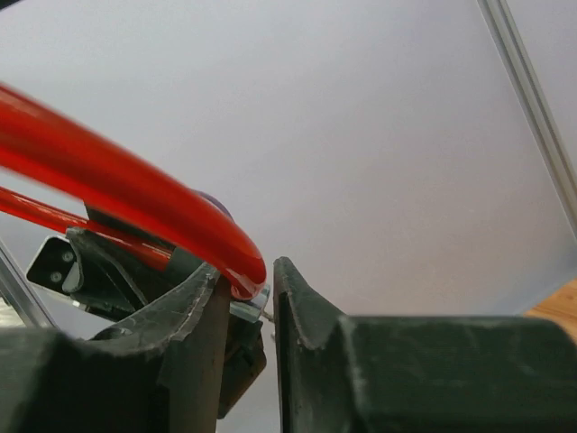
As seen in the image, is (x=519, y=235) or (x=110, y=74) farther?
(x=519, y=235)

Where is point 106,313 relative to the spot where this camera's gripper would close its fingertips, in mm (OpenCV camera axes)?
(-114, 51, 117)

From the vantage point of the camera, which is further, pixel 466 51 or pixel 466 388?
pixel 466 51

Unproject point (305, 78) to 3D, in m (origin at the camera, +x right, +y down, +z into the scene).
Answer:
(0.030, -0.253, 0.712)

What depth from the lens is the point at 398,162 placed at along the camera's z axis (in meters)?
0.77

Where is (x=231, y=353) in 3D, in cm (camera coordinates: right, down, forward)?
(-5.2, 12.3, 34.7)

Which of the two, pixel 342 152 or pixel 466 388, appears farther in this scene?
pixel 342 152

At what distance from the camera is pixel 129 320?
0.08 meters

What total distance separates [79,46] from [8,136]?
684mm

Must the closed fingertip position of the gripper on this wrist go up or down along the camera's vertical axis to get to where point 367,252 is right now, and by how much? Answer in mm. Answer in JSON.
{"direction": "down", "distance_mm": 52}

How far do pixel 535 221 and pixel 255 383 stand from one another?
673 millimetres

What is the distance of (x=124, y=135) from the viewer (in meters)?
0.65

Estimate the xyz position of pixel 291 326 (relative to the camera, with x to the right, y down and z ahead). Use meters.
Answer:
(0.001, 0.023, 0.081)

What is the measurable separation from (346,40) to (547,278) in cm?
66.2

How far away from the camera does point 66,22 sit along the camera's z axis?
24.09 inches

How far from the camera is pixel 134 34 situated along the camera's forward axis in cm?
63.8

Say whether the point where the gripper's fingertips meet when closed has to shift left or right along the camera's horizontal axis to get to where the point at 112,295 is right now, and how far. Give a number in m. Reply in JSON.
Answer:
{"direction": "left", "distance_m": 0.102}

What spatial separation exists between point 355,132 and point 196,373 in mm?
701

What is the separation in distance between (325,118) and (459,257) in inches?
15.62

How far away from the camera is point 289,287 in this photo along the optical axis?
105 millimetres

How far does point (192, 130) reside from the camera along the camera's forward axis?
673 millimetres

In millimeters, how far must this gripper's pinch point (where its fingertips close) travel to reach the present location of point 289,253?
585

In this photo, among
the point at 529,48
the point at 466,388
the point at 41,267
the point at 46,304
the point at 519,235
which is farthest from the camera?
the point at 519,235

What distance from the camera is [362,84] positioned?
739mm

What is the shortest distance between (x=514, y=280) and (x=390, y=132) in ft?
1.38

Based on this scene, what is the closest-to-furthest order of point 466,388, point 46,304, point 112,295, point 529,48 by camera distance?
point 466,388
point 112,295
point 46,304
point 529,48

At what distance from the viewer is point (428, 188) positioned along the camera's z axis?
0.79m
